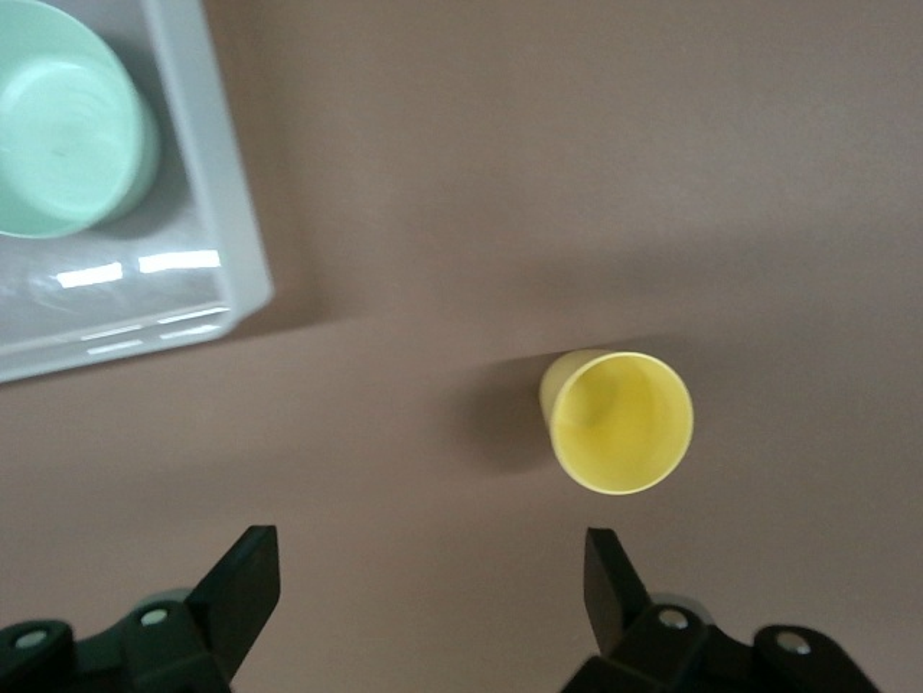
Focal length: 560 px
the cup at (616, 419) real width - 80 millimeters
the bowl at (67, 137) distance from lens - 331 millimeters
